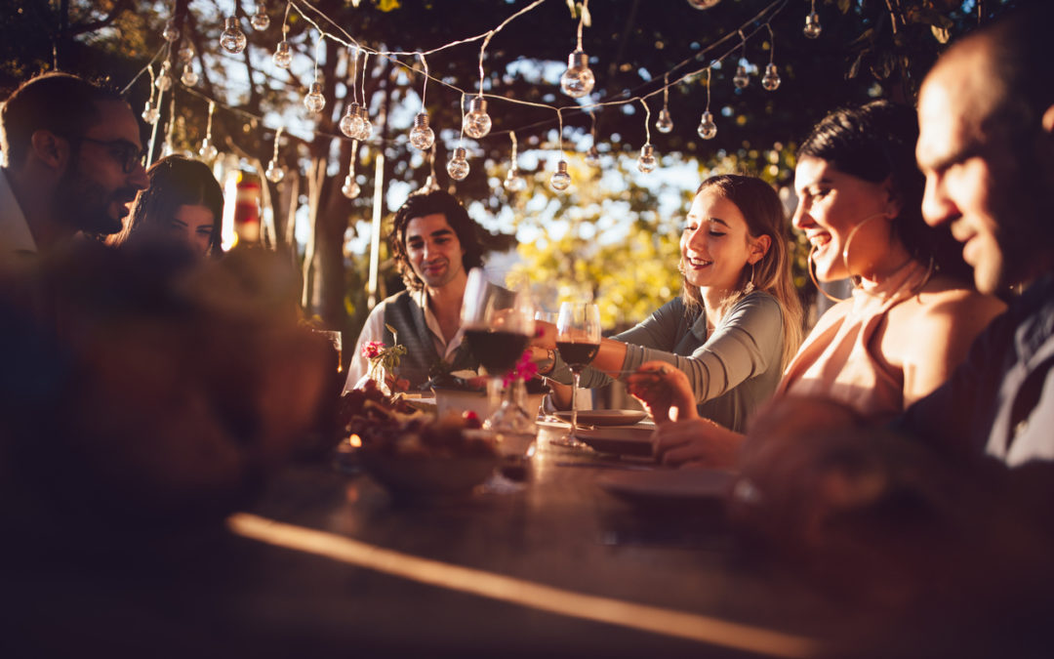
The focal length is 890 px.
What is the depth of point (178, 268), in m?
0.705
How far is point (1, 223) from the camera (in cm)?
152.8
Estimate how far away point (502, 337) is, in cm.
110.6
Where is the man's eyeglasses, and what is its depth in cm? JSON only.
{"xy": [120, 150], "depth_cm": 163.6}
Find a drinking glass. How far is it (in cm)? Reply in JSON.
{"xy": [496, 327], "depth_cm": 109.7}
